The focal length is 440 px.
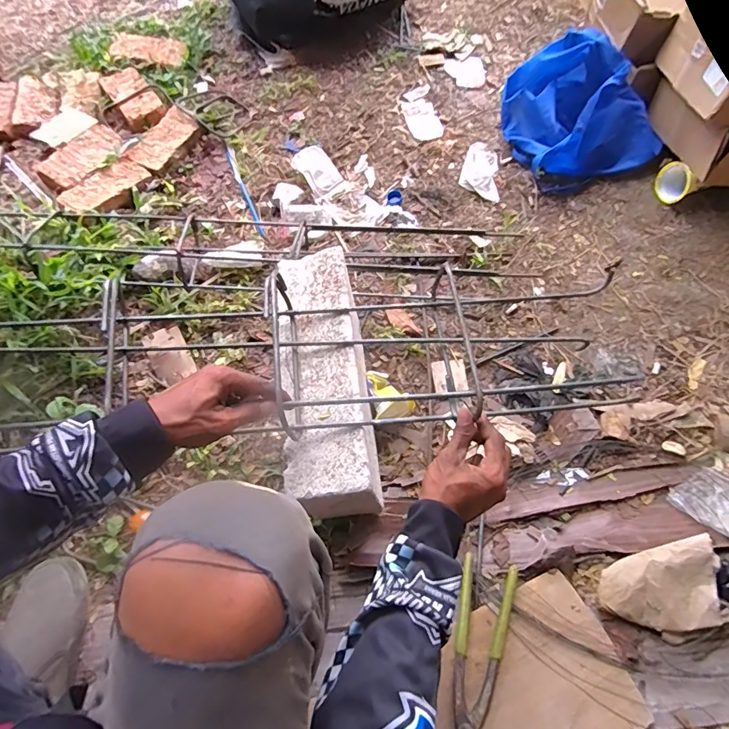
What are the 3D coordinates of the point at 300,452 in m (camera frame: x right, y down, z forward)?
(-0.074, 0.103, 0.510)

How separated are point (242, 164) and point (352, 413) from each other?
67.1cm

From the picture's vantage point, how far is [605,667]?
541 millimetres

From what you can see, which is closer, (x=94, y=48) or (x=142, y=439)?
(x=142, y=439)

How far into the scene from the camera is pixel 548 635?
562mm

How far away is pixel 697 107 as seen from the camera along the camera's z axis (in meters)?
0.730

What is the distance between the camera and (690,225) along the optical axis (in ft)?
2.744

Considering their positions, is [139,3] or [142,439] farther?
[139,3]

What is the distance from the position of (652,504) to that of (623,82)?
31.91 inches

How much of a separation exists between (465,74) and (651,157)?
1.507ft

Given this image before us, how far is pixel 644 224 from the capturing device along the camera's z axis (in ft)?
2.791

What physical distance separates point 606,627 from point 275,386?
1.775ft

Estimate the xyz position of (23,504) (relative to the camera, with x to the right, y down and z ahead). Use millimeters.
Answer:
(-254, 104, 326)

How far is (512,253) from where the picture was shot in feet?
2.784

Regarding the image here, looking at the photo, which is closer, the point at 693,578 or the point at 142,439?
the point at 142,439

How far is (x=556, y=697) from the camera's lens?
523 mm

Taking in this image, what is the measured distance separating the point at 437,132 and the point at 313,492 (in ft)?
2.760

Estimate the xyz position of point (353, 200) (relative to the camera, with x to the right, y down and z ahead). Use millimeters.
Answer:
(-24, -341, 908)

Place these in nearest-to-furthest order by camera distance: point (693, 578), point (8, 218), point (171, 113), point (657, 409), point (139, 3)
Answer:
point (693, 578), point (657, 409), point (8, 218), point (171, 113), point (139, 3)

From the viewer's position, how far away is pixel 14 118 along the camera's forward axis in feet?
3.022

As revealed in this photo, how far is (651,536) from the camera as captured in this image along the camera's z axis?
24.38 inches

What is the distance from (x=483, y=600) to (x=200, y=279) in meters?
0.713

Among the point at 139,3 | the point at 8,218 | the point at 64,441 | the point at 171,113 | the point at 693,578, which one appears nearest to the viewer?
the point at 64,441
